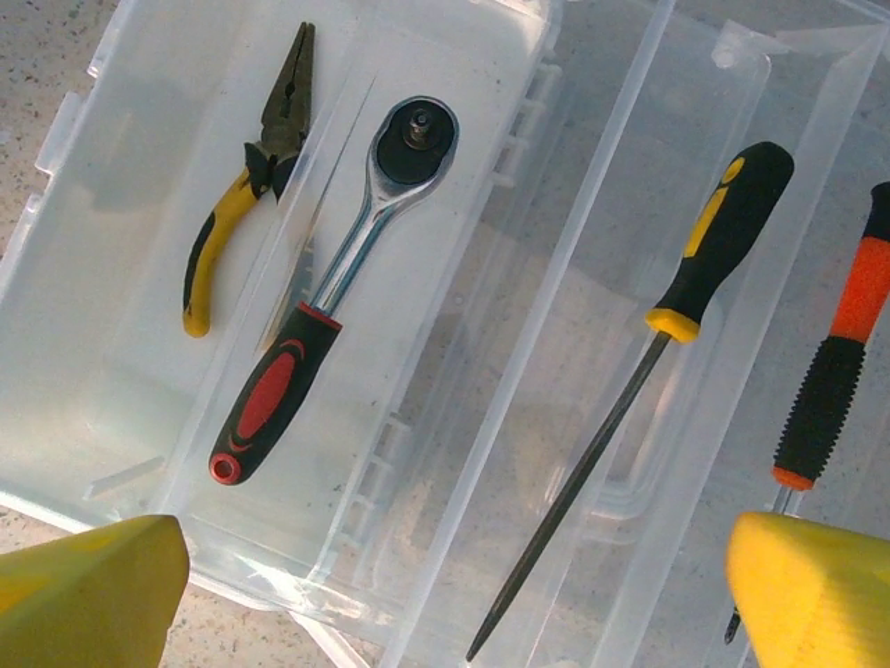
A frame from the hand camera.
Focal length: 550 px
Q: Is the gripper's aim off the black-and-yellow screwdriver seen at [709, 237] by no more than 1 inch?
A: no
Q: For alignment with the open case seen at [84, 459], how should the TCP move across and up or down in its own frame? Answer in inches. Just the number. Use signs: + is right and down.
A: [-6.6, 3.4]
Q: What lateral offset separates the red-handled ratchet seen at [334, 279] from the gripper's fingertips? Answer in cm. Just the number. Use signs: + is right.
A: -4.1
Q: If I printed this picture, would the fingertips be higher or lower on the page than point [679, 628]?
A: higher
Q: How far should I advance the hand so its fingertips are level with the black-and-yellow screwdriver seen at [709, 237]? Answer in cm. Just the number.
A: 8.4
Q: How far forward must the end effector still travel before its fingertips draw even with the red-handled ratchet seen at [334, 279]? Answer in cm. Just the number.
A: 10.9
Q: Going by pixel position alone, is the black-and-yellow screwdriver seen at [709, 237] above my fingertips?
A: yes
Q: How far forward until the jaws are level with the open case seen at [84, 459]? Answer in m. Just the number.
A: 0.127
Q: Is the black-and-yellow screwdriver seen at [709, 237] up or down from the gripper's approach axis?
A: up
